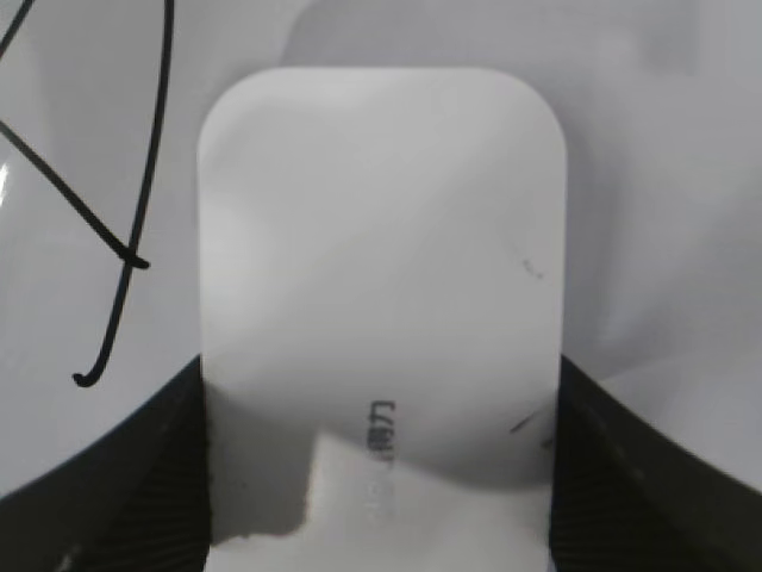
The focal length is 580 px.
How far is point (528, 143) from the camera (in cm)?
9.6
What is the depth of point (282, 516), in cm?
10.2
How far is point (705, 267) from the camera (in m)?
0.134
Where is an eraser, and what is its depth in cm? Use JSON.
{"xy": [381, 299], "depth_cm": 9.8}
